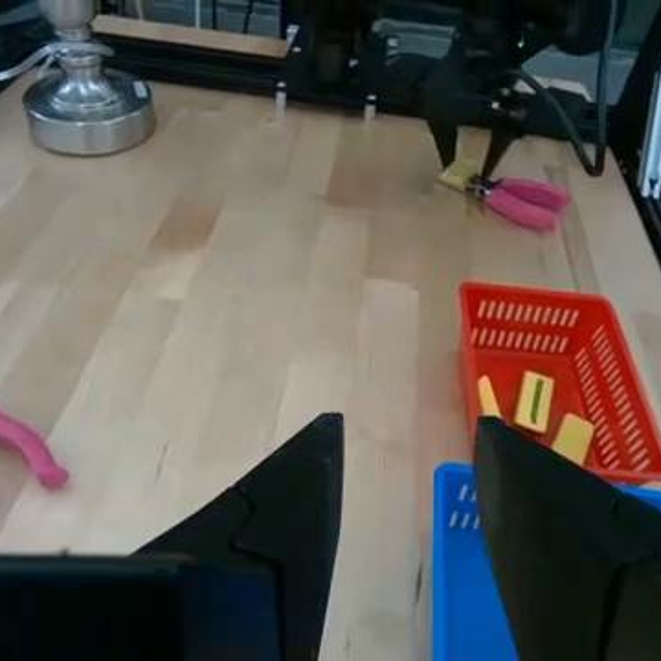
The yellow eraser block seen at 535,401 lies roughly 0.331 m from the fingertips.
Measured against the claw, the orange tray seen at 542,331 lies right.
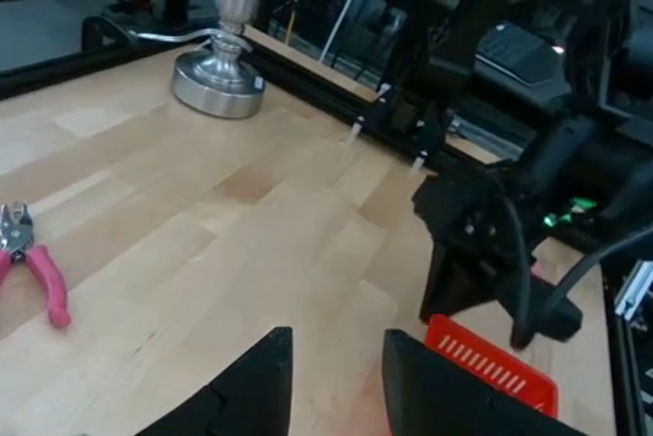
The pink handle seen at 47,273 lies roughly 0.318 m from the fingertips.
